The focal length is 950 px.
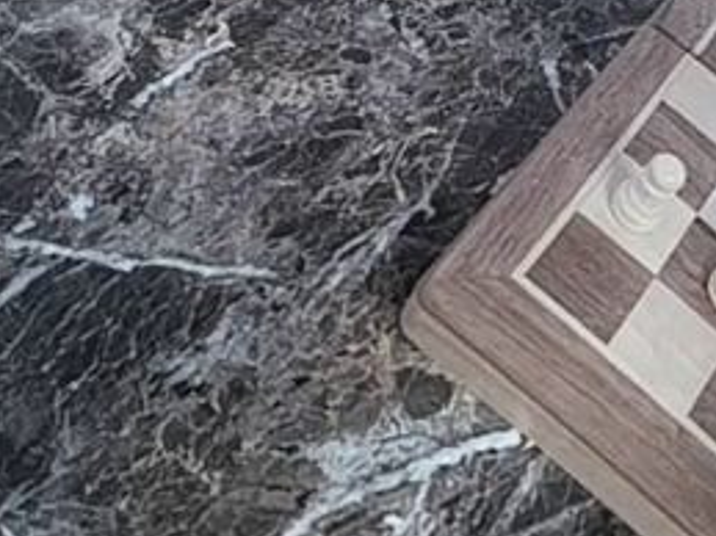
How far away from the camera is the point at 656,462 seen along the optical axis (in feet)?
0.826

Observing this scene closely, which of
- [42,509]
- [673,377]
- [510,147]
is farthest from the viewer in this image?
[510,147]

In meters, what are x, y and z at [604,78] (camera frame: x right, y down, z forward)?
(0.082, -0.064, 0.305)

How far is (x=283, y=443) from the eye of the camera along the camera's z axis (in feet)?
0.856

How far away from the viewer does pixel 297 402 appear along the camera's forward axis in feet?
0.875

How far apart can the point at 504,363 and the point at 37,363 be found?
13.1 cm

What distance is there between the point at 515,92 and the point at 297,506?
164mm

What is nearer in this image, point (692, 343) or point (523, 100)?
point (692, 343)

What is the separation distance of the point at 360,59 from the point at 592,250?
0.106 metres

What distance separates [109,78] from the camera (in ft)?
0.995

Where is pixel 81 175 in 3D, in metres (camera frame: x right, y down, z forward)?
(-0.085, -0.030, 0.286)

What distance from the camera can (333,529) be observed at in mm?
253

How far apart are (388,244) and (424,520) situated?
0.280 feet

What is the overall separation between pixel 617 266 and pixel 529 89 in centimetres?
8.5

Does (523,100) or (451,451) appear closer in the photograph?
(451,451)

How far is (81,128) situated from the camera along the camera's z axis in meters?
0.294

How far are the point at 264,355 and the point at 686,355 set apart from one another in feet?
0.406

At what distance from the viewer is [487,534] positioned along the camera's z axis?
0.853 feet

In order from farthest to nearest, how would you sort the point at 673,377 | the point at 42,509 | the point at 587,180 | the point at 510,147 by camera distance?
1. the point at 510,147
2. the point at 587,180
3. the point at 673,377
4. the point at 42,509

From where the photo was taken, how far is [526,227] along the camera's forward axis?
0.902 feet

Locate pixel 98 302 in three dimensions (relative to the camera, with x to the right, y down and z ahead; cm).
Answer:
(-7.5, 0.9, 26.9)

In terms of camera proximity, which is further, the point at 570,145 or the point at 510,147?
the point at 510,147

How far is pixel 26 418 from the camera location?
25.1 cm
